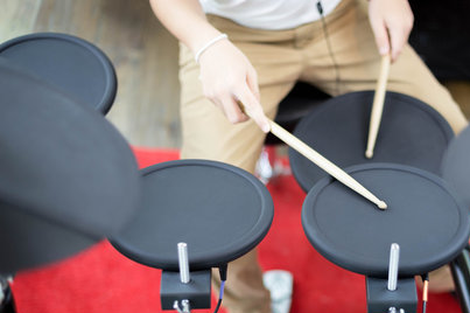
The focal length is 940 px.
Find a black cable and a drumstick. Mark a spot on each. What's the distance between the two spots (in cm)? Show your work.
Black cable: pixel (423, 307), depth ≈ 123.3 cm
Drumstick: pixel (320, 160), depth ≈ 126.0 cm
Gap in the image plane ≈ 23.6 cm
Depth gap = 126.0 - 123.3 = 2.7 cm
Total distance = √(gap in the image plane² + depth gap²) = √(23.6² + 2.7²) = 23.8 cm
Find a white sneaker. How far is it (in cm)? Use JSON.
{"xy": [279, 301], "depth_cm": 175.1}
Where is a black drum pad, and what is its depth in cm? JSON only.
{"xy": [378, 228], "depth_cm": 121.3}
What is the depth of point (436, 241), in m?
1.20
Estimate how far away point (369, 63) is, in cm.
160.0
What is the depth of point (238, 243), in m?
1.19
